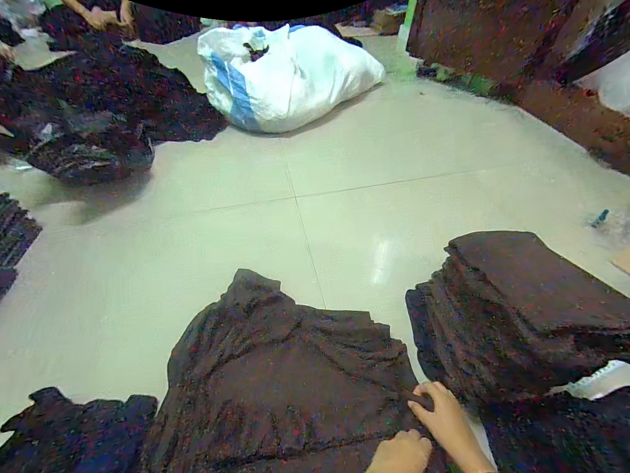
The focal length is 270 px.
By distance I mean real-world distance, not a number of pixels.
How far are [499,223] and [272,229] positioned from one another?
634 mm

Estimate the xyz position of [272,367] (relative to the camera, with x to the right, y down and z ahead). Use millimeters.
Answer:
(-76, 233, 480)

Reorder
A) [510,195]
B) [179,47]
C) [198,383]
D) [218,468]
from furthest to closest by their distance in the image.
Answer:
[179,47], [510,195], [198,383], [218,468]

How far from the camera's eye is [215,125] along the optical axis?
1.074 meters

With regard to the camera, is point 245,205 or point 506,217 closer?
point 506,217

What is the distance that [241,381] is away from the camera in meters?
0.457

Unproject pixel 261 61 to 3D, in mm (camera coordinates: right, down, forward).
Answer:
(-210, -683, 1053)

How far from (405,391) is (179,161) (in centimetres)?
93.2

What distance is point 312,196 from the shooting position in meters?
0.845

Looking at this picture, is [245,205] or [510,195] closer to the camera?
[510,195]

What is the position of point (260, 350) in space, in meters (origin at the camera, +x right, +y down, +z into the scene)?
(-0.102, 0.211, 0.498)

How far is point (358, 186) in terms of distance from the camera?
834 mm

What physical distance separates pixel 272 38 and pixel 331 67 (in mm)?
350

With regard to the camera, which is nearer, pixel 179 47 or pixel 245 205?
pixel 245 205

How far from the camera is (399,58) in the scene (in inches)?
69.29

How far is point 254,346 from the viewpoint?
50.1cm

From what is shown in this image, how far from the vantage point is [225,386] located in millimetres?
448

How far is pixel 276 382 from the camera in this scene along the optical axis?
463 mm

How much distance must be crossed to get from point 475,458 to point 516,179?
622 mm

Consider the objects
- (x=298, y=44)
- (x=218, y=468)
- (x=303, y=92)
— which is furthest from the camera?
(x=298, y=44)

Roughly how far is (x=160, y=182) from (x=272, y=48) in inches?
33.03

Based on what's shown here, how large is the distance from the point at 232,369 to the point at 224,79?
39.17 inches

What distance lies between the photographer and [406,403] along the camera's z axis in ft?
1.429
